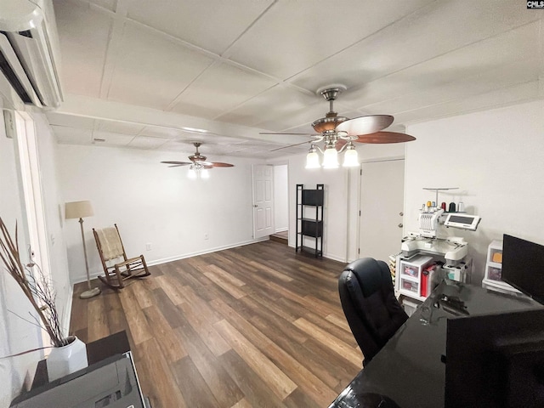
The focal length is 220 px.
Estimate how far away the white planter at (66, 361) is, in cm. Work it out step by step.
Edge pixels: (46, 365), (86, 348)
Physical size ≈ 19.5 cm
Apparent size = √((86 - 46)² + (365 - 348)²) = 43 px
Distance from the camera = focal length · physical size / apparent size = 220 · 19.5 / 43 = 99.8 cm
